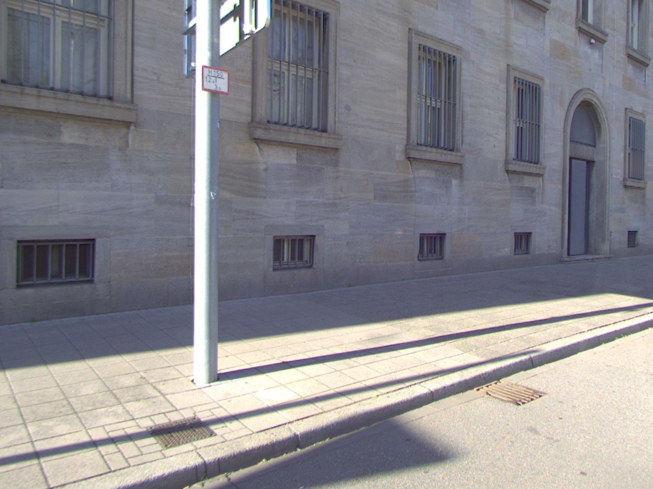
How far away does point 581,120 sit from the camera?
1420 cm

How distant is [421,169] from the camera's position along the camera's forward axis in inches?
390

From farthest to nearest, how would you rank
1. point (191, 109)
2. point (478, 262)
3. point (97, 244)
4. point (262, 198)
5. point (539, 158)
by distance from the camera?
point (539, 158), point (478, 262), point (262, 198), point (191, 109), point (97, 244)

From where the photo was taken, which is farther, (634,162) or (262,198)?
(634,162)

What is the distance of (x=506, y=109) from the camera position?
38.0 feet

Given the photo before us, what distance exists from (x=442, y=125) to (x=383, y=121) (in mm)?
1561

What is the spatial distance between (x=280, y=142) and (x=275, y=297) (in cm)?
230

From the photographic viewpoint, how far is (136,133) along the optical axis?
666cm

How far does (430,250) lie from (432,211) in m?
0.83

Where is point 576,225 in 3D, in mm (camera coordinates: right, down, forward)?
(7231, -538, 14307)

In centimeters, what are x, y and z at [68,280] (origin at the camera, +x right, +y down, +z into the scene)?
(-313, 42, 643)

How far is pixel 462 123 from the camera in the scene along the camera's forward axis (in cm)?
1052

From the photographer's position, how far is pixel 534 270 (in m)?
11.5

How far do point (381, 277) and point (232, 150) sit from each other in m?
3.59

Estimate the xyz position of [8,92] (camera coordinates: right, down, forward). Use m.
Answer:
(-3.47, -1.61, 5.72)

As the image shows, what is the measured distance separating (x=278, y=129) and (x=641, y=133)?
1403cm

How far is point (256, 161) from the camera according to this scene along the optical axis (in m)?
7.72

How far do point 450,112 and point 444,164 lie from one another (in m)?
1.11

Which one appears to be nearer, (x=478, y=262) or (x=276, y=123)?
(x=276, y=123)

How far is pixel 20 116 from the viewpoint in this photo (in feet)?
19.3

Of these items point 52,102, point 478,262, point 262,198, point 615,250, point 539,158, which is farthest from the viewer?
point 615,250

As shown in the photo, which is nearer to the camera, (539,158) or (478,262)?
(478,262)

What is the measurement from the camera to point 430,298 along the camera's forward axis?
788 centimetres
